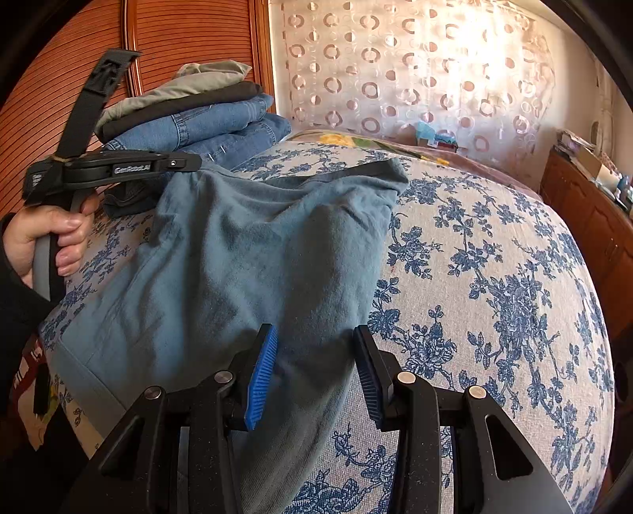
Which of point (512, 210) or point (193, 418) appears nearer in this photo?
point (193, 418)

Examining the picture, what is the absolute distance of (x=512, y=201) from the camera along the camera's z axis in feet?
0.783

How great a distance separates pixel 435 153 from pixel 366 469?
135.4 cm

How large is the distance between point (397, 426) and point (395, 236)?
0.155 metres

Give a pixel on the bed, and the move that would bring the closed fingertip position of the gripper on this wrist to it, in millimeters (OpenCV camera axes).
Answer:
[494,276], offset (141, -31, 26)

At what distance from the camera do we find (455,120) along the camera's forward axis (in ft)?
4.575

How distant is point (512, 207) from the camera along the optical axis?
0.229 m

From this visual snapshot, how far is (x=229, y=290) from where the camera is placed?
13.6cm

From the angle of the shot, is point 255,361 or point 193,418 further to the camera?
point 255,361

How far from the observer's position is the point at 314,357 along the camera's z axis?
4.36 inches

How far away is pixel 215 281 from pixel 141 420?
9.8 centimetres

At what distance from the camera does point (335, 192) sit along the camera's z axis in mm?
190

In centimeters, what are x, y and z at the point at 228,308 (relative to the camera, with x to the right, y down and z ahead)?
(-4.7, 2.1, 12.7)

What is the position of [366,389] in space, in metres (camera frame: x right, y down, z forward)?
(0.020, 0.046, 0.085)

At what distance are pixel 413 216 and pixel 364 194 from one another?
2.29 inches

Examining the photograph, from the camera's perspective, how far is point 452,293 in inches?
5.84

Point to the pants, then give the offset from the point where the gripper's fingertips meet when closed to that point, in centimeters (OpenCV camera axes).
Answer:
(245, 253), offset (-4.7, -4.8, 3.0)

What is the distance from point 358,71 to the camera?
56.56 inches

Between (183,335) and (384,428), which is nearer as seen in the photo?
(384,428)
